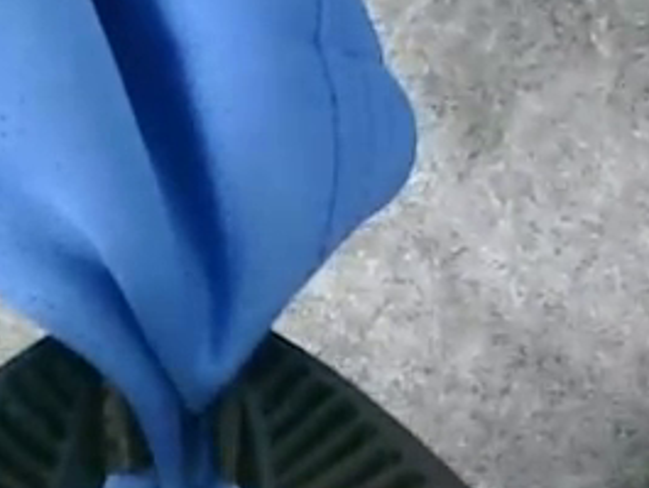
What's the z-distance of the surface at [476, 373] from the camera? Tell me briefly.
About 22.7 cm.

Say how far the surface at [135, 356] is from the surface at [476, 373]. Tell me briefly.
About 12.1 cm apart.

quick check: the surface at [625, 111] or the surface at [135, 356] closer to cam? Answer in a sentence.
The nearer one is the surface at [135, 356].

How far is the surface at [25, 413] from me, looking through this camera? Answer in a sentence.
It's roughly 10.8 cm from the lens.

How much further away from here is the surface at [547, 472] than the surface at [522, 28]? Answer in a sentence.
I'd say 4.2 cm.

